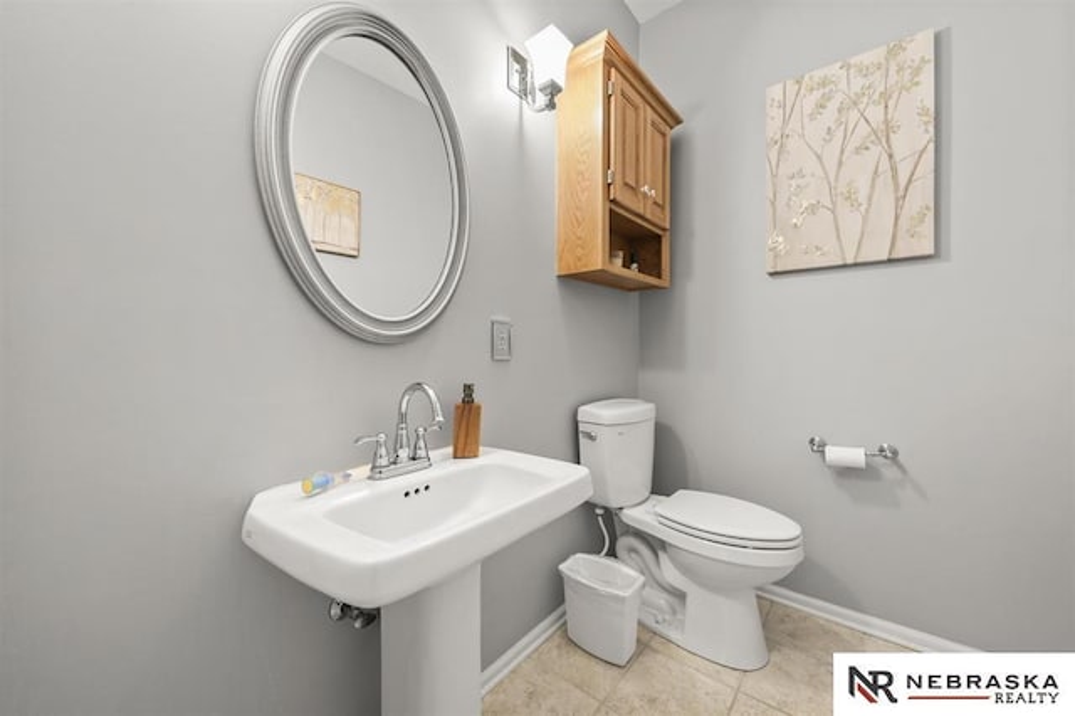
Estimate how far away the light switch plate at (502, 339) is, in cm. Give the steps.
Opposite edges: (500, 318), (501, 361)
Real size ≈ 13.5 cm
Apparent size = √((501 − 500)² + (361 − 318)²) = 43 px
Focal length ≈ 410 px
Depth = focal length × real size ÷ apparent size = 410 × 13.5 ÷ 43 = 128.7 cm
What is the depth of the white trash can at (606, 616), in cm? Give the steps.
Opposite edges: (601, 555), (601, 660)
Real size ≈ 34.6 cm
Apparent size = 660 − 555 = 105 px
Depth = focal length × real size ÷ apparent size = 410 × 34.6 ÷ 105 = 135.1 cm
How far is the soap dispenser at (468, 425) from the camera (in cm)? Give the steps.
Opposite edges: (468, 382), (465, 458)
Real size ≈ 19.8 cm
Apparent size = √((468 − 465)² + (458 − 382)²) = 76 px
Depth = focal length × real size ÷ apparent size = 410 × 19.8 ÷ 76 = 106.8 cm
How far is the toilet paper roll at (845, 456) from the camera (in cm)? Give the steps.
Opposite edges: (823, 455), (867, 459)
Real size ≈ 15.4 cm
Apparent size = √((867 − 823)² + (459 − 455)²) = 44 px
Depth = focal length × real size ÷ apparent size = 410 × 15.4 ÷ 44 = 143.5 cm
